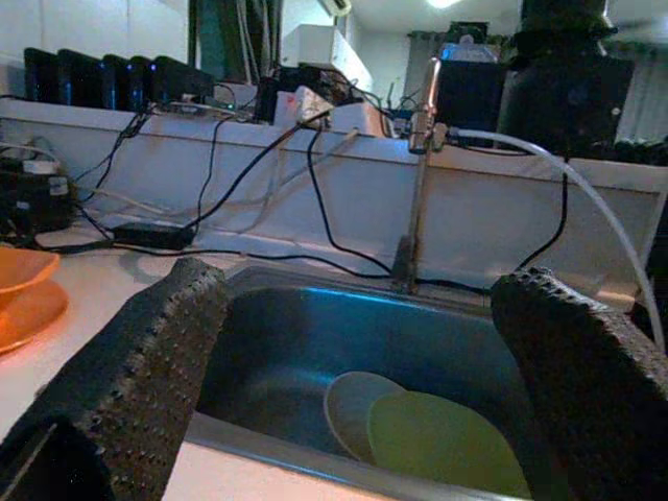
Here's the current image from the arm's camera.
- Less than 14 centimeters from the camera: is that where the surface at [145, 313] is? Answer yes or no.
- yes
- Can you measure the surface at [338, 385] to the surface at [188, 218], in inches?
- ~16.5 inches
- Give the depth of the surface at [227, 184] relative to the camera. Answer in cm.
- ~74.4 centimeters
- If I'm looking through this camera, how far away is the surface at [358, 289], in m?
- ~0.660 meters
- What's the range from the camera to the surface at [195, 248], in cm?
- ~75.8 centimeters
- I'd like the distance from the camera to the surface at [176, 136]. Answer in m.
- ~0.748 meters
